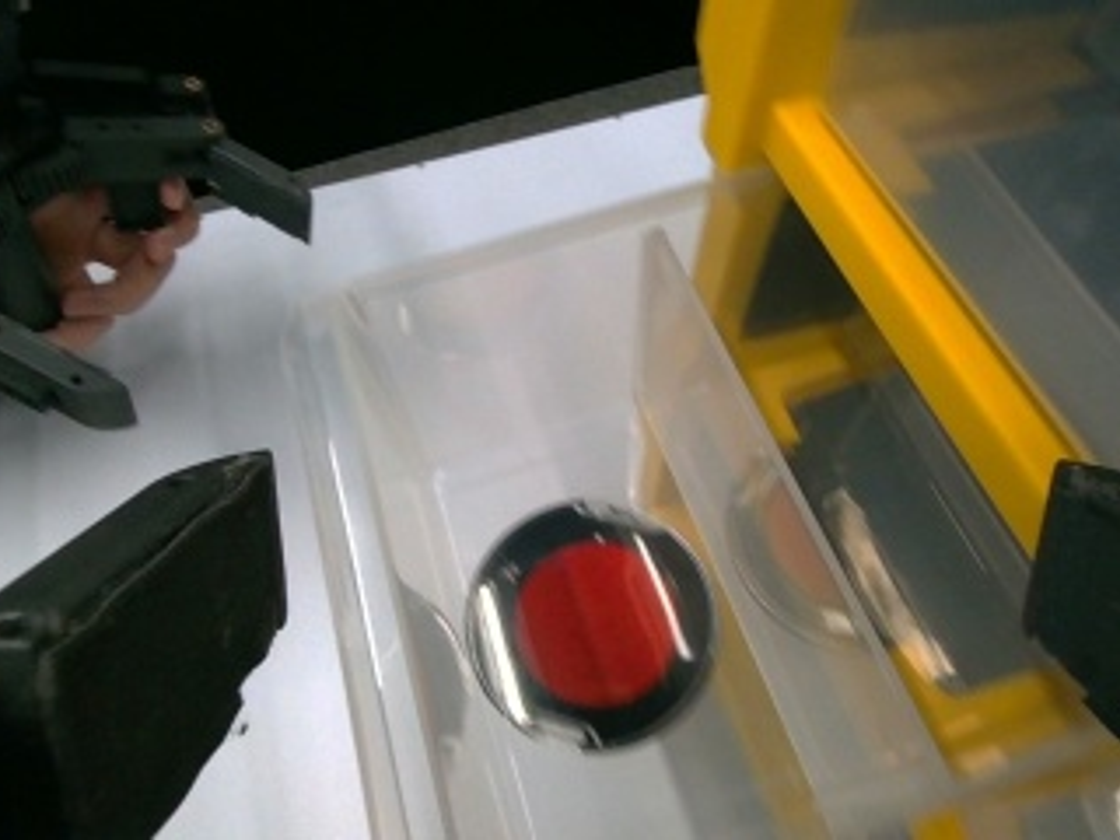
Prompt: Does the round compact at (589,621) have a width larger than 10 cm?
Response: no

Prompt: Give me the depth of the round compact at (589,621). No need to be exact.
Response: 19 cm

